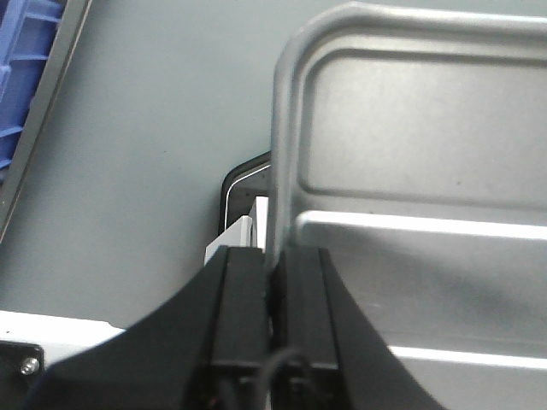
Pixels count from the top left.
Find the distance between the tray located at [410, 127] and the camera.
Answer: 4 in, roughly.
In three-dimensional space, how far apart are the tray located at [410, 127] and the point at [497, 159]?
Answer: ~1 in
Checking: how far is the point at [358, 325] from my camera right now?
Answer: Estimated at 3 in.
The point at [401, 346] and the point at [90, 49]: which of them is farther from the lens?
Answer: It's the point at [90, 49].
What's the camera's distance to the point at [75, 295]?
Answer: The camera is 41 in from the point at [75, 295].
How far from the point at [90, 49] is the point at [369, 137]?
Answer: Best guess: 40 in.
Next, the distance between the point at [392, 119] and the point at [358, 325].
Answer: I'd say 2 in.
What's the camera depth reading for the point at [392, 119]?
Answer: That's 4 in.
